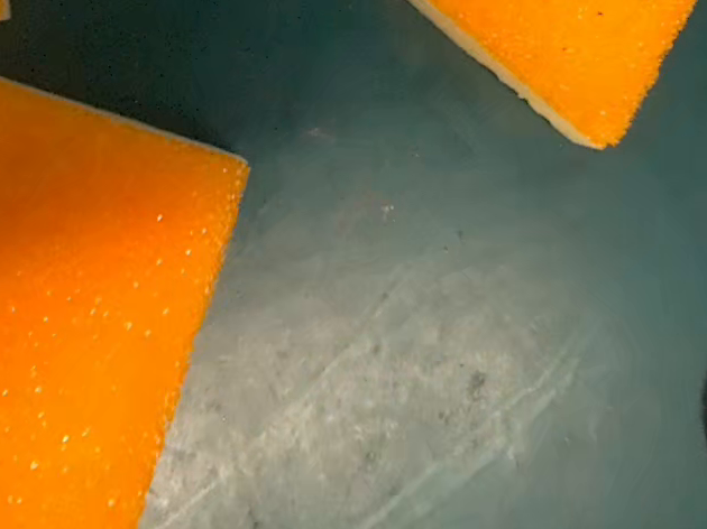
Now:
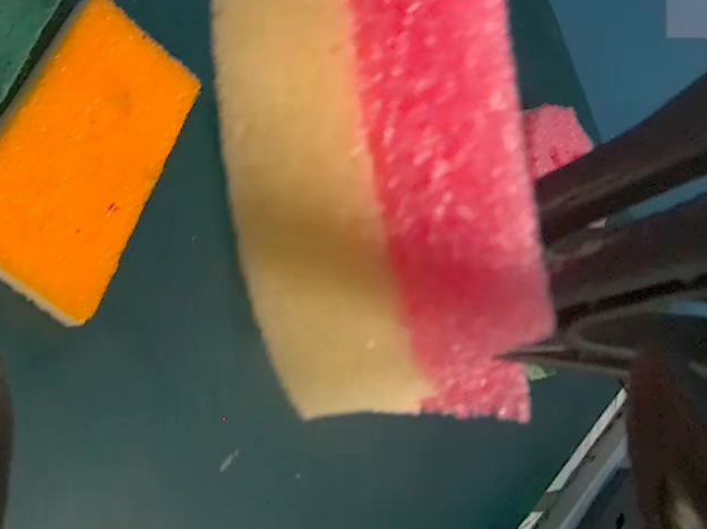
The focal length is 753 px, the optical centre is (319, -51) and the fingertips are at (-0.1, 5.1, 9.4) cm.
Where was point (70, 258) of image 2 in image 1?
[586, 52]
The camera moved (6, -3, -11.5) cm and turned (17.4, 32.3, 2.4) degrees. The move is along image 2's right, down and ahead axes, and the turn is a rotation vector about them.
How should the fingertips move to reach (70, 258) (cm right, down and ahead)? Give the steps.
Match in image 1: (586, 52)
Lens distortion: small
With the camera's turn undone = (586, 52) rotated by (-17.4, -32.3, -2.4) degrees = (159, 297)
Parallax in x = 159 − 70 = 89 px
Pixels from centre = 159 − 319 = -160 px
Depth = (focal length × move right − pixels from centre × move ahead) ÷ parallax = (753 × 6 − (-160) × (-11.5)) ÷ 89 = (4518 − 1840) ÷ 89 = 2678 ÷ 89 = 30.1 cm
Right of the camera ≈ -9.9 cm
Down from the camera ≈ 11.4 cm
From the fingertips = (right, down, depth) − fingertips = (-9.9, 11.4, 30.1) − (-0.1, 5.1, 9.4) = (-9.8, 6.3, 20.7) cm
Between the fingers? no
